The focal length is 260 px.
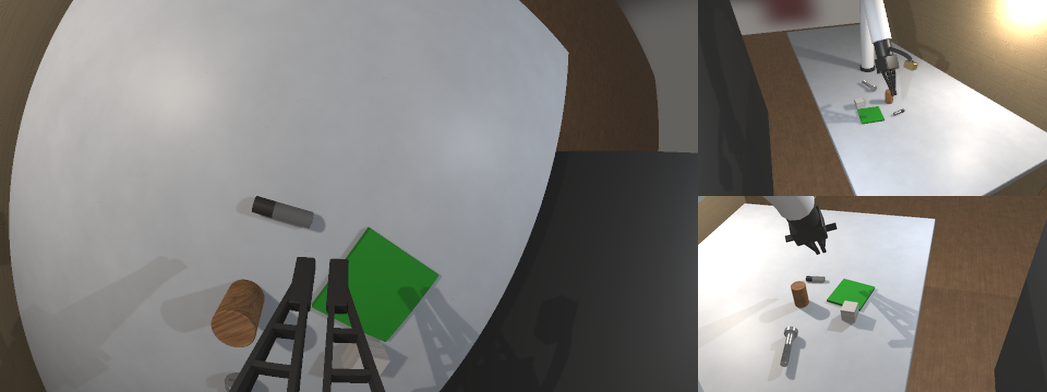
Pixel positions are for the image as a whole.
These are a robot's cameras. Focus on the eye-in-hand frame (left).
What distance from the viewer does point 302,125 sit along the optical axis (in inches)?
8.21

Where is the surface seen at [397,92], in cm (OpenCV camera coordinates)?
(4.5, -9.5, 22.0)

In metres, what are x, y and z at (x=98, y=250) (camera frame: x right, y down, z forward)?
(-0.276, 0.060, 0.179)

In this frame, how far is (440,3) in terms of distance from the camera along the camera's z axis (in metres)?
0.217

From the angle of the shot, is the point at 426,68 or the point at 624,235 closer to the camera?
the point at 426,68

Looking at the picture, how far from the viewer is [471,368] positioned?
56.7 centimetres

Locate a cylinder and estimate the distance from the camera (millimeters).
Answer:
(239,314), 158 millimeters

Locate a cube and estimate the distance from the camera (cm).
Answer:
(354, 360), 21.1 cm

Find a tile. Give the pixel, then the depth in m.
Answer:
[382,285], 0.230 m

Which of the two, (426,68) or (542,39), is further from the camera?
(542,39)

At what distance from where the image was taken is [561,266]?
0.461 metres

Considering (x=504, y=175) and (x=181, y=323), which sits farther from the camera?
(x=504, y=175)

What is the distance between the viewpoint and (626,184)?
340mm

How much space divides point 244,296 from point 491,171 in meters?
0.270

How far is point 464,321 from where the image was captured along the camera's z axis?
0.264 m

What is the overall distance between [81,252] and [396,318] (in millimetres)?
367

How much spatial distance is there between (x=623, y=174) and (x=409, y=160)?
0.611 meters

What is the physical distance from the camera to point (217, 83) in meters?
0.190

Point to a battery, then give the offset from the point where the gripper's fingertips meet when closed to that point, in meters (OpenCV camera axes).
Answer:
(283, 211), offset (-0.040, -0.021, 0.074)

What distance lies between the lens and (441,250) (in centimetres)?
24.5

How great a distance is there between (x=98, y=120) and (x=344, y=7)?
0.281 metres
